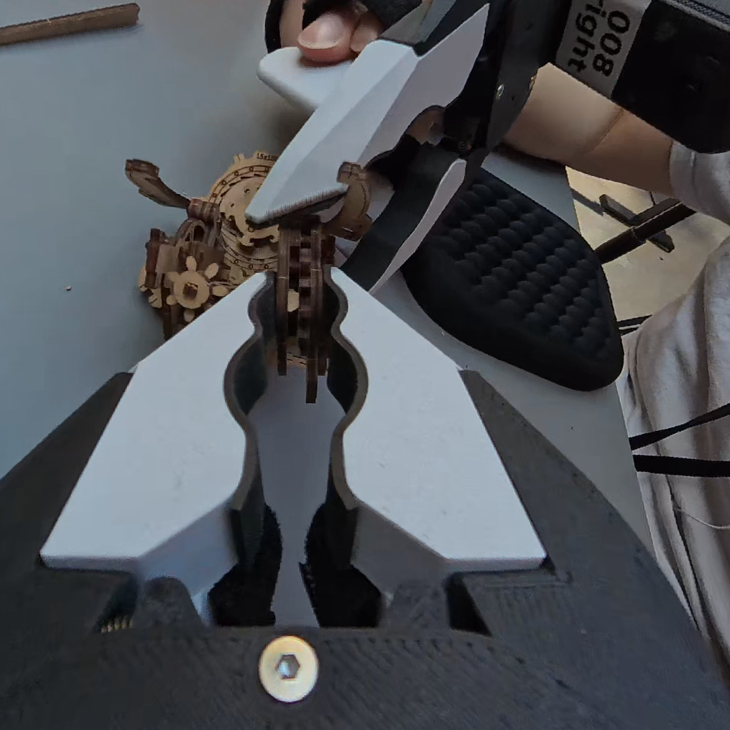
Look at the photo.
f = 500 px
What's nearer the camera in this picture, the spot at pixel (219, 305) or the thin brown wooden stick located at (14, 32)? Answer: the spot at pixel (219, 305)
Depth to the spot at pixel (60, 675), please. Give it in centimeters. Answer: 4.9 cm
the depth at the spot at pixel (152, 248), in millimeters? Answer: 147 mm
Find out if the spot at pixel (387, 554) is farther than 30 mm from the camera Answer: yes
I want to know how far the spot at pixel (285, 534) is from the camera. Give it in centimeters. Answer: 18.3 cm
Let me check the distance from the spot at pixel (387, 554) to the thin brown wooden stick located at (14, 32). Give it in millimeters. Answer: 227 mm
